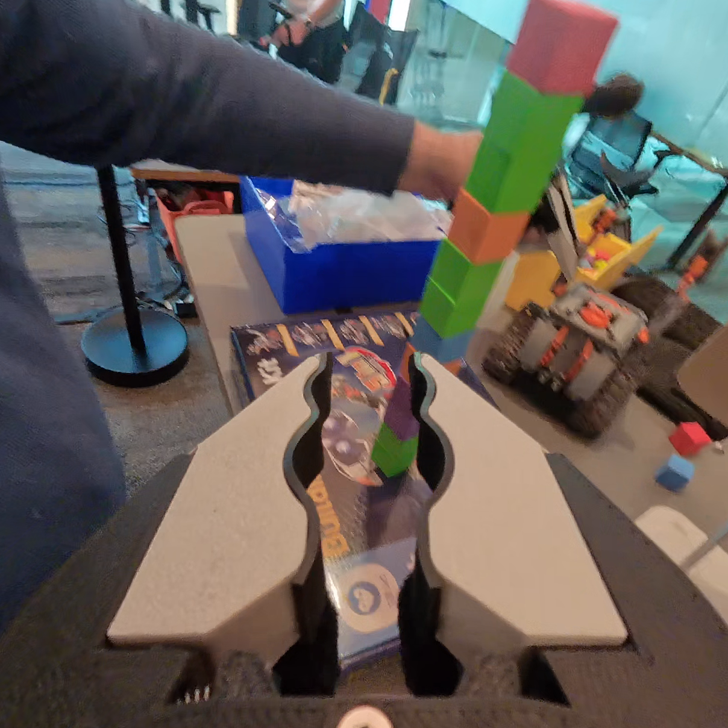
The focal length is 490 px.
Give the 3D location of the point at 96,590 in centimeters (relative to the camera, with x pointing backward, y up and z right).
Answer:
(-6.6, -3.2, -3.7)

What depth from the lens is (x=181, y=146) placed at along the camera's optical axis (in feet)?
1.452

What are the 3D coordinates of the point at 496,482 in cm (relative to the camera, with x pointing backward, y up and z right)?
(-8.5, -2.2, 2.4)

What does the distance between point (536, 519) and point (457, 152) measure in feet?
1.510

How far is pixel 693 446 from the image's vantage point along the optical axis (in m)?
0.536

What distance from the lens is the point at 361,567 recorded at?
323 millimetres

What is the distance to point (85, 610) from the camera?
0.063 m

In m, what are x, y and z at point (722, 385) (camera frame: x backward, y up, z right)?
(-0.314, -0.017, 0.235)

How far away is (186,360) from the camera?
1.946m

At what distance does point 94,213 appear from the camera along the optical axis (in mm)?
2592

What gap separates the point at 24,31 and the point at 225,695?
40.6cm

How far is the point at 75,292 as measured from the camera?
6.992 ft

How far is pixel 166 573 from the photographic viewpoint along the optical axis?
0.068m

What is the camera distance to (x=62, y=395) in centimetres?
30.5
